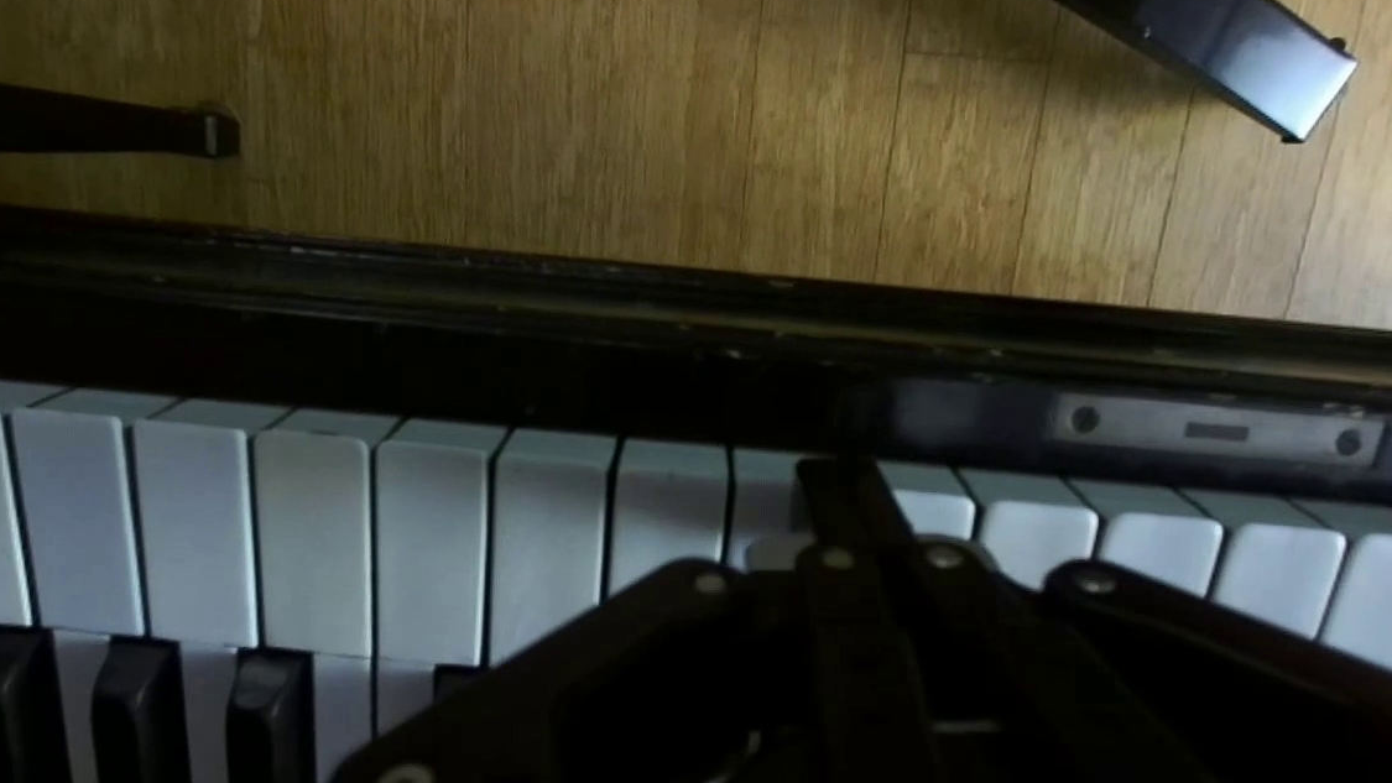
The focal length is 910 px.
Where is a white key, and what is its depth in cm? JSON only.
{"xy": [764, 502], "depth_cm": 17.5}
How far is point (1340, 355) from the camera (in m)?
0.225
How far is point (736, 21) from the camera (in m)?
0.842
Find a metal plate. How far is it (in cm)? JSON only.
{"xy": [1216, 429], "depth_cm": 18.8}
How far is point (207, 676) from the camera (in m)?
0.189
